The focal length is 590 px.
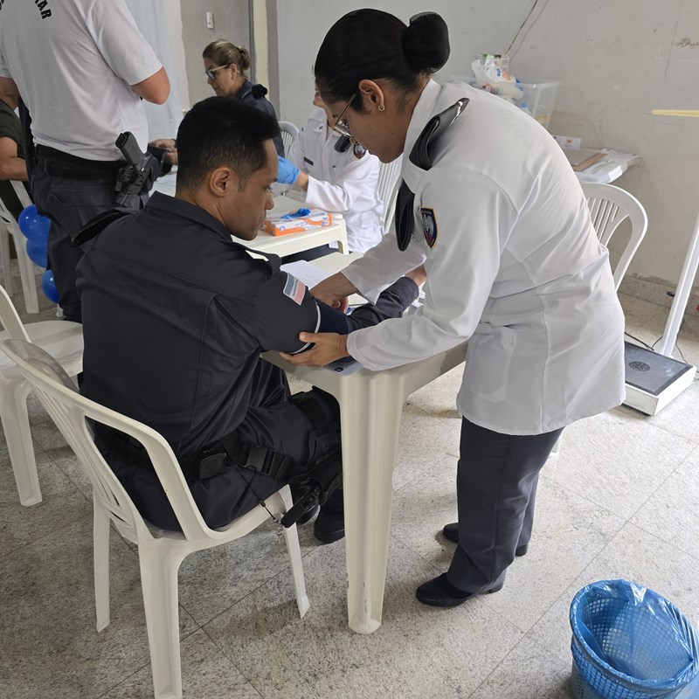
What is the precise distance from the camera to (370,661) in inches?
53.7

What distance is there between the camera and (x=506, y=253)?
3.34 ft

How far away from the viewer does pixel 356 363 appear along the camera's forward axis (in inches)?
44.6

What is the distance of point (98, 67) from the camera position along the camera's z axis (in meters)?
1.76

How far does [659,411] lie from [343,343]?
1666 mm

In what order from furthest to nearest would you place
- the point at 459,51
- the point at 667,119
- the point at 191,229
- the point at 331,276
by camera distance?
the point at 459,51 → the point at 667,119 → the point at 331,276 → the point at 191,229

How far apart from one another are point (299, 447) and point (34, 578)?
2.88 ft

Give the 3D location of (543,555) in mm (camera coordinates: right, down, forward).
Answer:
(542, 576, 1653)

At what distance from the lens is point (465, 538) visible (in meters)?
1.38

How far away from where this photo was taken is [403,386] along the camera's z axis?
112 cm

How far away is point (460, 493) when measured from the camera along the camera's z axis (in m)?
1.35

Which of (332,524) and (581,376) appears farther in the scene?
(332,524)

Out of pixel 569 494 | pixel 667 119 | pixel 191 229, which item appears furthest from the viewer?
pixel 667 119

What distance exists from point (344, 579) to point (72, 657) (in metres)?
0.67

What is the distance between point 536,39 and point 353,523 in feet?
9.17

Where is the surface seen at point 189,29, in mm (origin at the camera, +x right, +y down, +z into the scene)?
(-1129, -2255, 4160)

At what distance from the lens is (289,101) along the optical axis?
174 inches

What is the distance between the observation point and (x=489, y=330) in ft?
3.73

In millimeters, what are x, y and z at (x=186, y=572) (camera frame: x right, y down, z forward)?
(-436, 598, 1582)

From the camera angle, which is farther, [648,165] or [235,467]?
[648,165]

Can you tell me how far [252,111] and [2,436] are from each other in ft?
5.33

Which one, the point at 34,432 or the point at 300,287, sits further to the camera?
the point at 34,432

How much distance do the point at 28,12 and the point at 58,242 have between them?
2.12 ft
